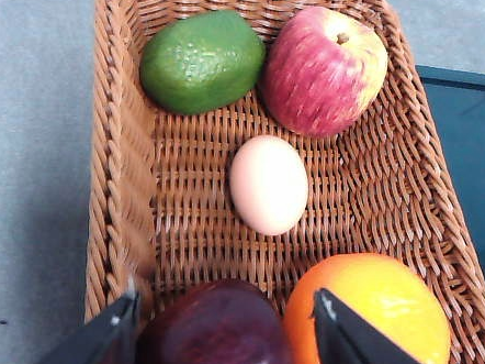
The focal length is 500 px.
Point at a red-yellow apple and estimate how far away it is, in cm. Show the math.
Location: (323, 76)
Edges: (291, 130), (353, 19)
Span in the image = √((353 − 291)² + (130 − 19)²) = 127 px
Actual span ≈ 7.6 cm
Depth = focal length × actual span / span in the image = 500 × 7.6 / 127 = 29.9 cm
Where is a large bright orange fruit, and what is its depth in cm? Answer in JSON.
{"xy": [374, 284], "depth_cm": 23.3}
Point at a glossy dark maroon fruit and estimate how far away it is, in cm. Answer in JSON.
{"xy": [213, 355], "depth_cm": 19.7}
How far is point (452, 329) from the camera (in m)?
0.260
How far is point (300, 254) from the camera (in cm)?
29.7
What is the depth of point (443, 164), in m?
0.288
